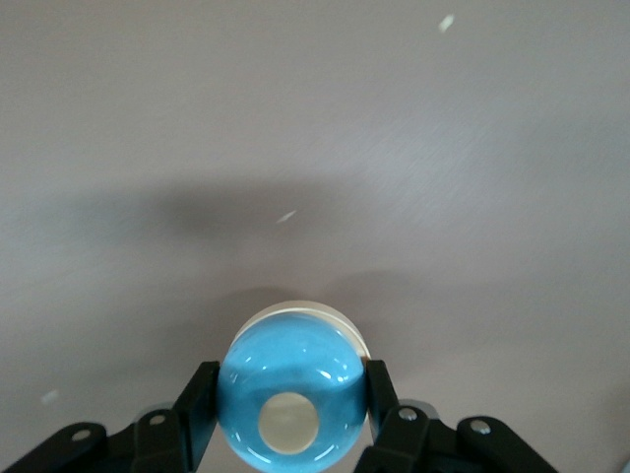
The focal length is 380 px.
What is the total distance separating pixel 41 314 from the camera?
206mm

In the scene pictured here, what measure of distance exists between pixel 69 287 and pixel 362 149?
174mm

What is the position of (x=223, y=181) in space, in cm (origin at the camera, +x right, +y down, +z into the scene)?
(-4.9, -2.9, 19.9)

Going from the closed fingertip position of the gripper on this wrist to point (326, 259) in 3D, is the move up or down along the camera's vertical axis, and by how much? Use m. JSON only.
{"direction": "up", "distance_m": 0.048}

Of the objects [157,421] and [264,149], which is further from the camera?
[264,149]

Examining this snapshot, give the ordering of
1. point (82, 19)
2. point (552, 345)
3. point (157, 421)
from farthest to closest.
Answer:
point (552, 345) → point (82, 19) → point (157, 421)

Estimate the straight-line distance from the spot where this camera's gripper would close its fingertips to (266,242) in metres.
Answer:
0.07

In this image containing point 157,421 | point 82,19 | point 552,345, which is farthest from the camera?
point 552,345

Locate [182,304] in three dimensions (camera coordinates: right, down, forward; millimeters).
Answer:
(-73, 36, 206)

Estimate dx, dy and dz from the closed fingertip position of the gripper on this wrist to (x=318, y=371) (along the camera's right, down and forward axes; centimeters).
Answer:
(1.1, -1.5, -3.8)

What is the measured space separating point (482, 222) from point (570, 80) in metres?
0.09

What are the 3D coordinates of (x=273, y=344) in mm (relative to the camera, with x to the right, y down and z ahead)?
(-15, 36, 131)

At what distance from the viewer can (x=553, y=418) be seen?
215 mm

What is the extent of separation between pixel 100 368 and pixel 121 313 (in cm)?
3.4

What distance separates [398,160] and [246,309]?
11.3 cm

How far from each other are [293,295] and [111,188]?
11.1cm

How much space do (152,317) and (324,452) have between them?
0.13m

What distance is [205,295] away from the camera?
20.6cm

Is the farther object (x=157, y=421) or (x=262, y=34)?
(x=262, y=34)

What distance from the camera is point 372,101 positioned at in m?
0.20

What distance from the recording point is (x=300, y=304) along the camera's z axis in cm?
15.9

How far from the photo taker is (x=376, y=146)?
0.20 meters

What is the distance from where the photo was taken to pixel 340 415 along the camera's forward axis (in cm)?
12.7

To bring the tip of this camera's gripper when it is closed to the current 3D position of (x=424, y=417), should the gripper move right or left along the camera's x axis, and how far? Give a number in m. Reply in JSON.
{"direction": "right", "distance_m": 0.043}

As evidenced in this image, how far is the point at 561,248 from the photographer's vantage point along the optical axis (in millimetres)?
204

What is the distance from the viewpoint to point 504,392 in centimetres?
21.3
